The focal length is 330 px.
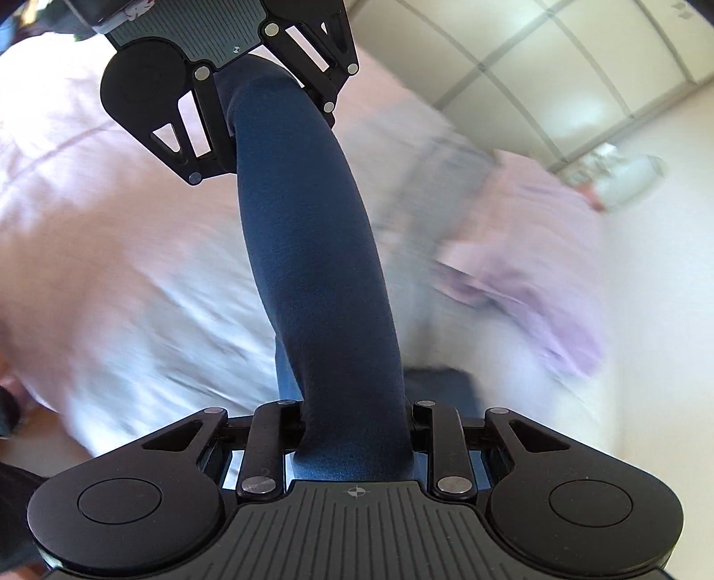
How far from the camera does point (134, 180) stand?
0.410 m

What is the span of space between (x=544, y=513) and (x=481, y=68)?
83.52 inches

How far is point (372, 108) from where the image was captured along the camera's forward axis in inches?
35.26

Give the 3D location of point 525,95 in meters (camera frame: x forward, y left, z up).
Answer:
(1.449, -1.001, 1.234)

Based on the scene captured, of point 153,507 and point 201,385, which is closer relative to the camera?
point 153,507

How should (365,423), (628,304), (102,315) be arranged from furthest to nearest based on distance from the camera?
(628,304) → (102,315) → (365,423)

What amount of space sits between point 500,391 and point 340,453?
2.022 feet

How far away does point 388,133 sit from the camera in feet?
2.882

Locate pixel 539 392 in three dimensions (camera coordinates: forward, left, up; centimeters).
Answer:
(63.7, -40.9, -18.1)

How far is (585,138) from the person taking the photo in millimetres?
1426

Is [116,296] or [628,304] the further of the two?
[628,304]

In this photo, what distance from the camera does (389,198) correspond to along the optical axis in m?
0.745

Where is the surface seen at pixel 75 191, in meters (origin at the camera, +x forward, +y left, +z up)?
(0.344, 0.405, 0.174)

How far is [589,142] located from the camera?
56.22 inches

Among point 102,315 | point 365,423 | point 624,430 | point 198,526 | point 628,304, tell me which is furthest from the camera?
point 628,304

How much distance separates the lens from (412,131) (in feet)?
3.113

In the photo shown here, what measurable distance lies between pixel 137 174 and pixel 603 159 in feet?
6.852

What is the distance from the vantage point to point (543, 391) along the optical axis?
643mm

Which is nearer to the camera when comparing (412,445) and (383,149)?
(412,445)

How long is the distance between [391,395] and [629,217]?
1.642 m

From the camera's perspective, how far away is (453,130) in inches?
42.50

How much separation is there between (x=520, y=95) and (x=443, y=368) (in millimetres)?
1788

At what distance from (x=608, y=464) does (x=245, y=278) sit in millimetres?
477
